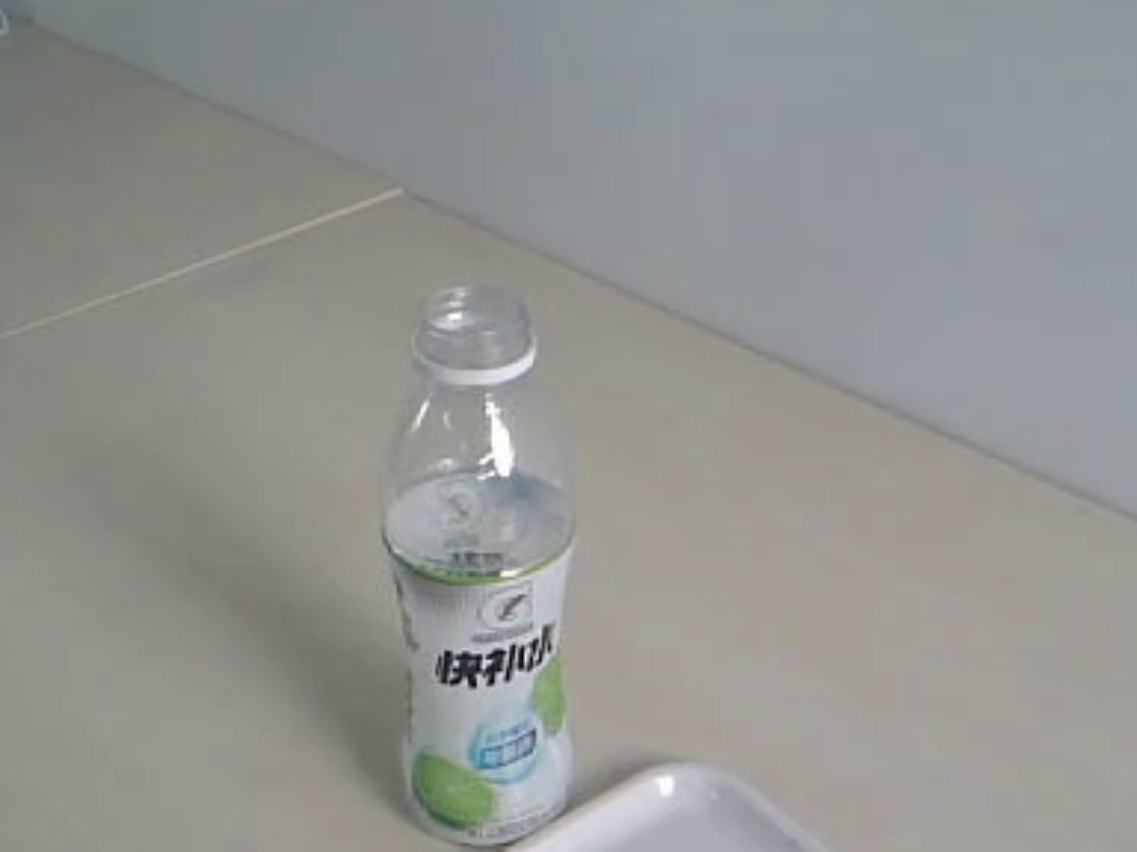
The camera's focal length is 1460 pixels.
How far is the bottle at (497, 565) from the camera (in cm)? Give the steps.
Actual span: about 5.6 cm
Endpoints: (392, 565), (567, 565)
Span in pixels = 567 - 392 = 175 px
Distance = focal length * actual span / span in pixels = 1460 * 5.6 / 175 = 46.7 cm
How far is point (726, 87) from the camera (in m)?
0.784
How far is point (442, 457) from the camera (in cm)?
44.5
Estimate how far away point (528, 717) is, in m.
0.522
